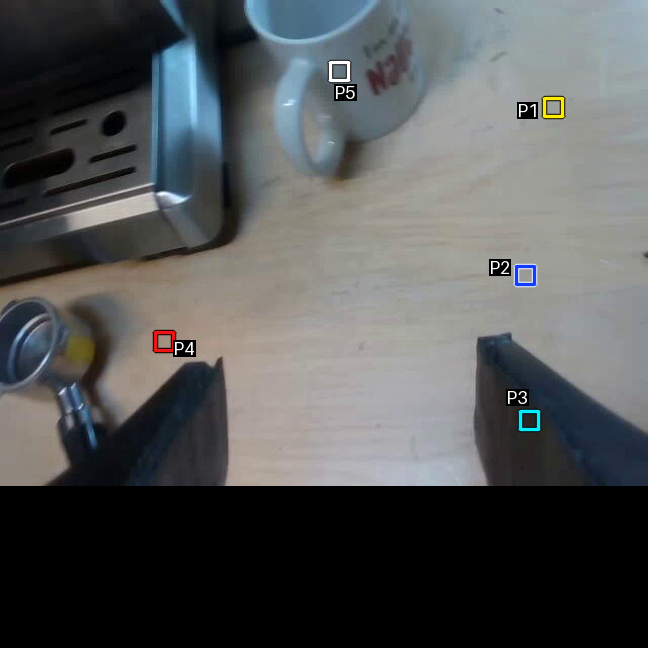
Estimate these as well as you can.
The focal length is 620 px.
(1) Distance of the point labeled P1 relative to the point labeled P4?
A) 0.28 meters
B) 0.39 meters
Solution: A
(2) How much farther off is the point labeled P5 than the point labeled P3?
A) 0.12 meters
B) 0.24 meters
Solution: B
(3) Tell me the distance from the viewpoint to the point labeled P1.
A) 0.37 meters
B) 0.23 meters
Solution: A
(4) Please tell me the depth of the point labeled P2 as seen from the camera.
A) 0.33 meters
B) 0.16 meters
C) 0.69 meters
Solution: A
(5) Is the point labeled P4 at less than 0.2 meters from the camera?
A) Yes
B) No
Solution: B
